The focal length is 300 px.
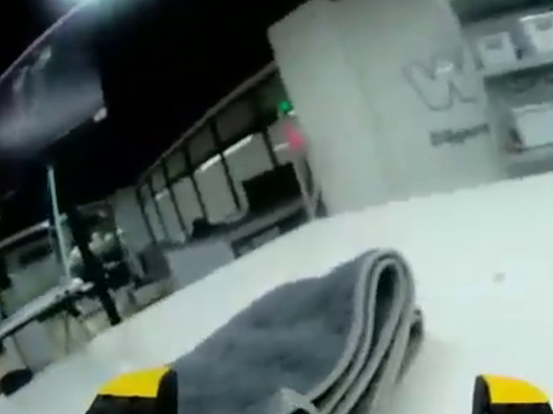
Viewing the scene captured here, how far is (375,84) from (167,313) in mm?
2504

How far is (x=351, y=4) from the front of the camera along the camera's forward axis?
2323 mm

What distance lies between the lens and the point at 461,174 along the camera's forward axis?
212.0 cm

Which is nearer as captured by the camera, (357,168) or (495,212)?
(495,212)

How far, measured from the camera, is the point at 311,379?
14.7cm

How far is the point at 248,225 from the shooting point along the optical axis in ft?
7.795

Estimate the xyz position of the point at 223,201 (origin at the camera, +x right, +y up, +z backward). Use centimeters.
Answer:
(-85.6, 9.9, -480.1)

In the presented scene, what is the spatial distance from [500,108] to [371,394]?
251.0 centimetres

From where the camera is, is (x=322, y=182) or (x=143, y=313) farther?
(x=322, y=182)

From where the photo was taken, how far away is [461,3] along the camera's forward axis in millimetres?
1373

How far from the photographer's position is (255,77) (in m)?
3.783

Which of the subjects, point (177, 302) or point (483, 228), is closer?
point (483, 228)

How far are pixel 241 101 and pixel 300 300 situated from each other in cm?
421.3

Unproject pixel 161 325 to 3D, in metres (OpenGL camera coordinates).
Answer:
(-0.215, -0.207, -0.493)

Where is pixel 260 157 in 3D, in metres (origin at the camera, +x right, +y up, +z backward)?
(-0.232, 0.689, -4.143)

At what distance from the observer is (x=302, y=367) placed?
0.522 feet

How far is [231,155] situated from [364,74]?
250.2cm

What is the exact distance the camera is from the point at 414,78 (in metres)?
2.189

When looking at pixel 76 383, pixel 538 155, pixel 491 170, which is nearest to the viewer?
pixel 76 383

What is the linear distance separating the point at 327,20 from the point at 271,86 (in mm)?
1476

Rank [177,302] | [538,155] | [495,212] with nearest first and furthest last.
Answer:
[495,212]
[177,302]
[538,155]

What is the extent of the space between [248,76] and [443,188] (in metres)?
2.871

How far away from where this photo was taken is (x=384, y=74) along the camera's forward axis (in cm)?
234.2
